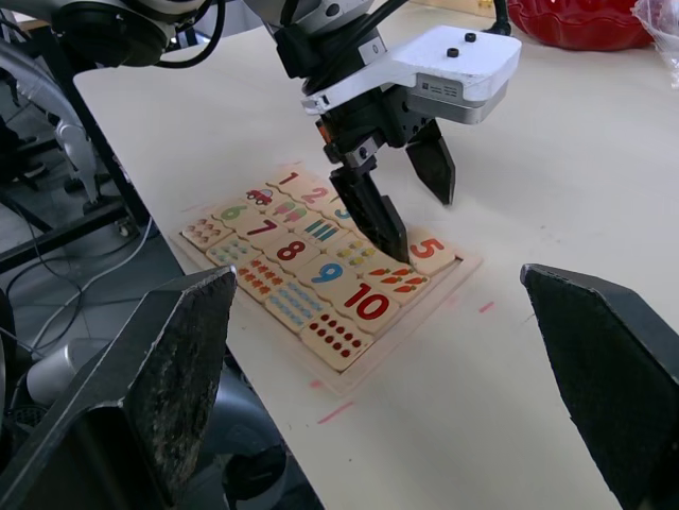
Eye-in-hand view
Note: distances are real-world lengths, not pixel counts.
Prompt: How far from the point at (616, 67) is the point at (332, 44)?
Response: Approx. 41.3 cm.

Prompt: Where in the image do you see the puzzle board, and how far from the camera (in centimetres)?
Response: (332, 279), 26.7 cm

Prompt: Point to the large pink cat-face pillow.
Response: I can't see the large pink cat-face pillow here.

